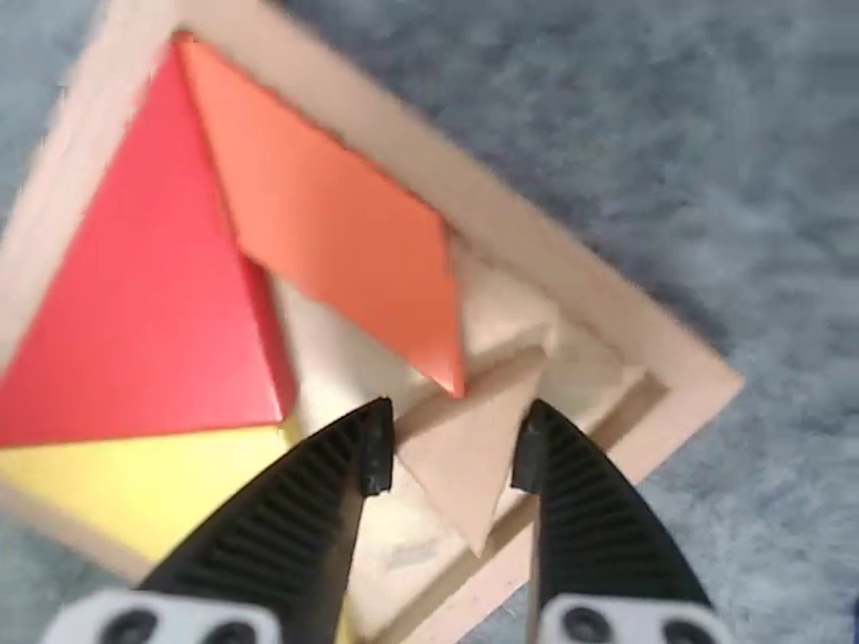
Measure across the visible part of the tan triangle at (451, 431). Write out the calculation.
True size ≈ 2.4 cm
Edge pixels: (401, 415), (512, 452)
Size in the image = √((512 - 401)² + (452 - 415)²) = 117 px
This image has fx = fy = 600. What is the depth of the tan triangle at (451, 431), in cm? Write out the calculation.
Distance from the camera = focal length × true size / size in the image = 600 × 2.4 / 117 = 12.3 cm
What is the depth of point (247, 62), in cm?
9.7
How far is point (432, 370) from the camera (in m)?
0.115
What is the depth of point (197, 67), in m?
0.097
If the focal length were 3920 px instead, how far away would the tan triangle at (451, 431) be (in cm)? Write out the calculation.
Distance from the camera = focal length × true size / size in the image = 3920 × 2.4 / 117 = 80.4 cm
